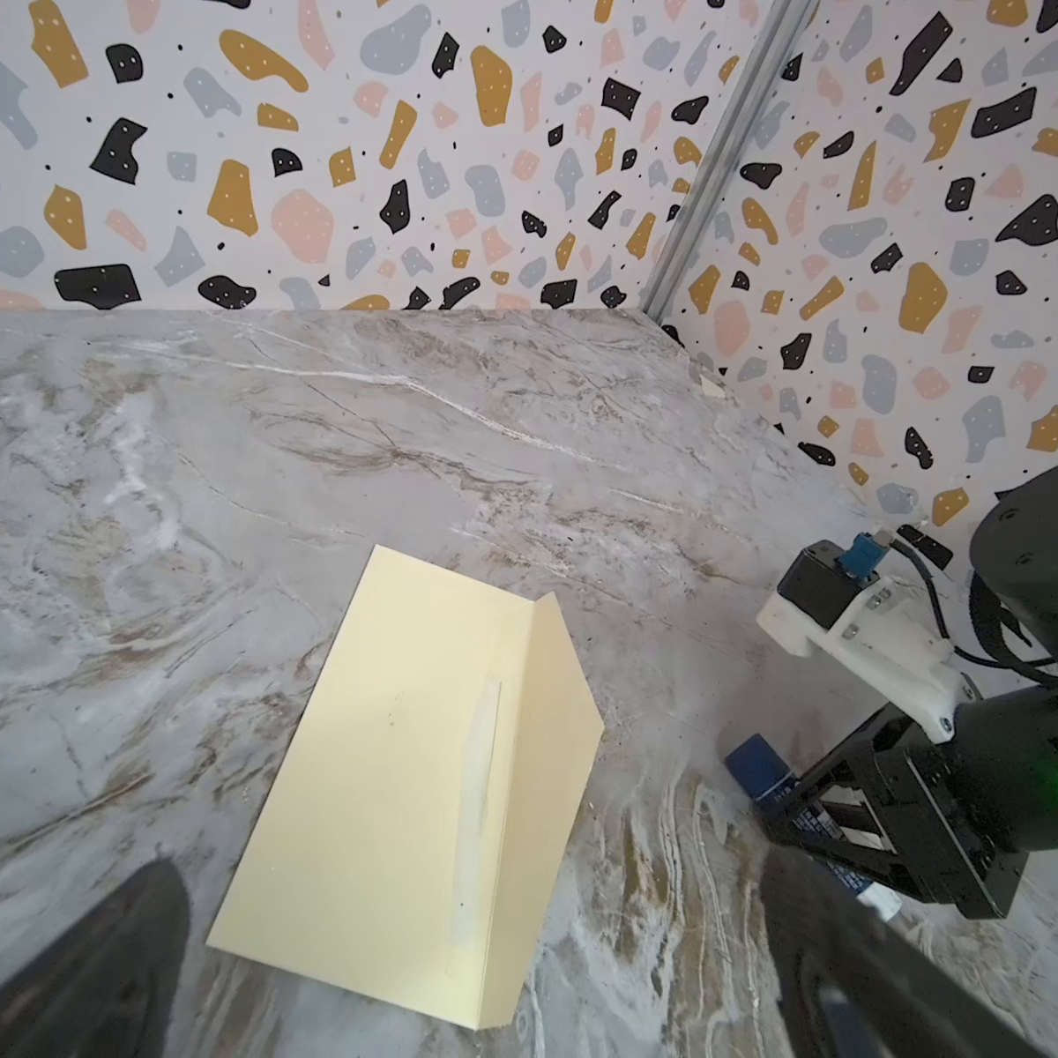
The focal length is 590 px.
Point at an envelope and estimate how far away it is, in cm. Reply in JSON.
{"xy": [390, 894], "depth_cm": 25.7}
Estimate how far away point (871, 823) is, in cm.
29.7
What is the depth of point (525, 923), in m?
0.253
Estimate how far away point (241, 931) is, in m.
0.233
